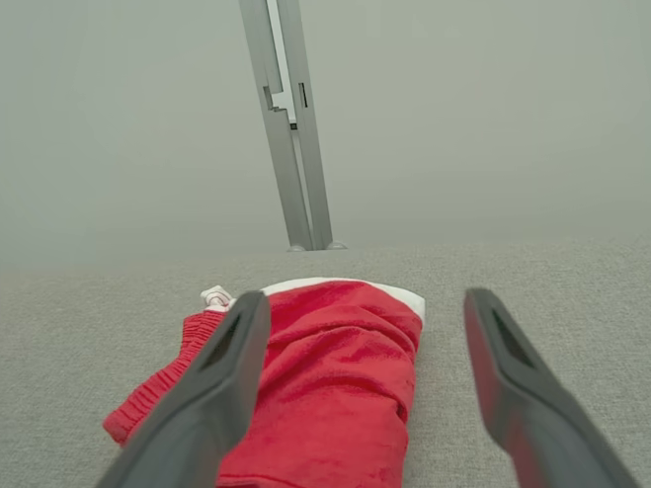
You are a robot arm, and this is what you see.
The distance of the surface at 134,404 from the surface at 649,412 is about 11 inches.
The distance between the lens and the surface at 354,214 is 32 inches.
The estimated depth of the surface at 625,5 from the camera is 25 inches.
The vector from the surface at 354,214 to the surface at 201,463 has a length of 29 inches.
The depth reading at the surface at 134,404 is 10 inches.
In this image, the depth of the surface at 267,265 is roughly 19 inches.
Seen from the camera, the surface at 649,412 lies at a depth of 10 inches.
